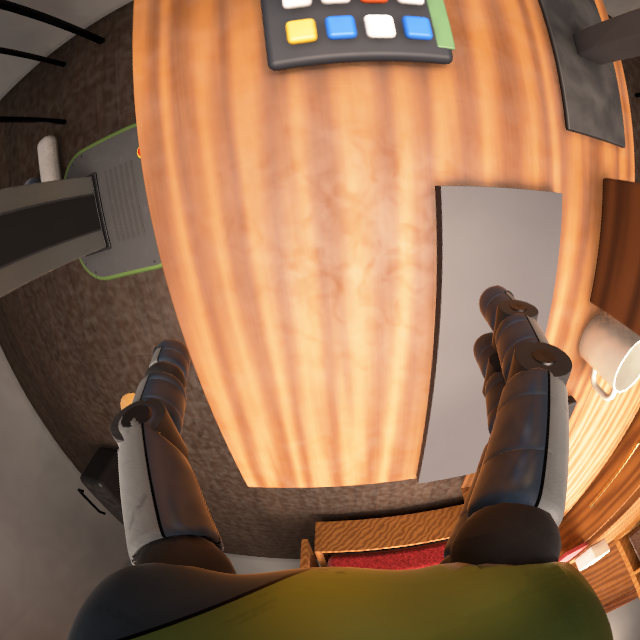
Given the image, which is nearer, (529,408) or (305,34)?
(529,408)

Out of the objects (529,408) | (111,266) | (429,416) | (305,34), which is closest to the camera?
(529,408)

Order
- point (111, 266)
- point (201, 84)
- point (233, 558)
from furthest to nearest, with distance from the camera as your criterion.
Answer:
point (233, 558)
point (111, 266)
point (201, 84)

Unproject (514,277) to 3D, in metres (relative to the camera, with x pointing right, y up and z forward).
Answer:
(0.220, 0.048, 0.287)

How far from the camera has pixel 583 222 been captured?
266 millimetres

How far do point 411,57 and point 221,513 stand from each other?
263.0 cm

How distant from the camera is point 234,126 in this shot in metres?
0.248

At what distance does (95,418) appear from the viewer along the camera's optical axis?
1548mm

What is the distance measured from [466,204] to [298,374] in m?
0.276

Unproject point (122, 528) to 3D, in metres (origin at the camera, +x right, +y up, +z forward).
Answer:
(-2.198, -2.321, 2.246)

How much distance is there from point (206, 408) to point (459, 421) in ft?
4.376

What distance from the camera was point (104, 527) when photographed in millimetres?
1999

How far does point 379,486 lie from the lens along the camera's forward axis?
1.672m

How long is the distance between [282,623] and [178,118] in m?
0.360

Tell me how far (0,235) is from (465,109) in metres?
0.888

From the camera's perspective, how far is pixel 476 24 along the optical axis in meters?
0.178

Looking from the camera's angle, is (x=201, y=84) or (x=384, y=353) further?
(x=384, y=353)

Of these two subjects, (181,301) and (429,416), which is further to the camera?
(429,416)

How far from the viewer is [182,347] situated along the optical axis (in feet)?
0.416

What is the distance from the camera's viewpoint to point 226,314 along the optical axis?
1.109 feet

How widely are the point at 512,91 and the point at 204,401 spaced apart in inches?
61.84

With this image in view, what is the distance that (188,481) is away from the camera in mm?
61

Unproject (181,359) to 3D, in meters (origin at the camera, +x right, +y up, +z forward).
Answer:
(-0.059, -0.017, 0.119)
